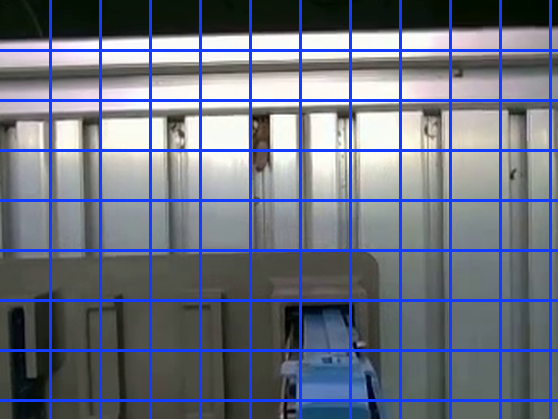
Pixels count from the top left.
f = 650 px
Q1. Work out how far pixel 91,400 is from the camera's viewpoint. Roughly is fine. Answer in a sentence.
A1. Pixel 91,400 is at a depth of 291 mm.

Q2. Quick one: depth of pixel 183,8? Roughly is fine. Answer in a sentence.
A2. The depth of pixel 183,8 is 1152 mm.

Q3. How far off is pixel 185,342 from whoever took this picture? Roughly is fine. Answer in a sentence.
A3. Pixel 185,342 lies at roughly 291 mm from the camera.

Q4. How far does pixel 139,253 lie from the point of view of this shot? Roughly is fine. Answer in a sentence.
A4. The range from the camera to pixel 139,253 is 307 mm.

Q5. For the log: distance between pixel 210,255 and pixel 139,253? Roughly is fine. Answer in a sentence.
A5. Measured point to point, pixel 210,255 and pixel 139,253 are 35 mm apart.

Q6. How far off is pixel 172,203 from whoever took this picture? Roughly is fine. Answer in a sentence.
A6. Pixel 172,203 sits 309 mm from the camera.

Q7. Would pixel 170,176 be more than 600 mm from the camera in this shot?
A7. Nope.

